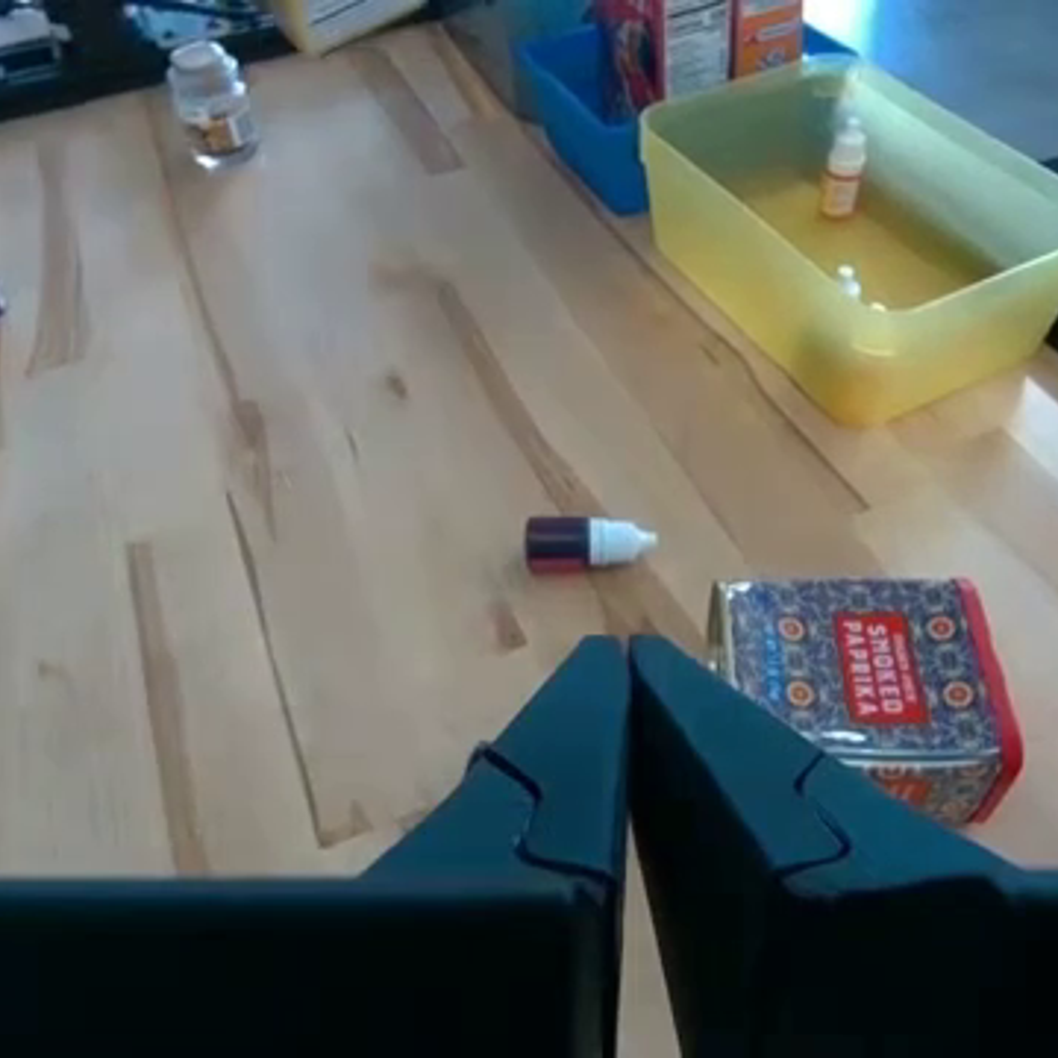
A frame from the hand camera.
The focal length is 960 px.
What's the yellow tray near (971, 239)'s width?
About 20.5 cm
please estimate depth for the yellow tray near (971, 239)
About 45.0 cm
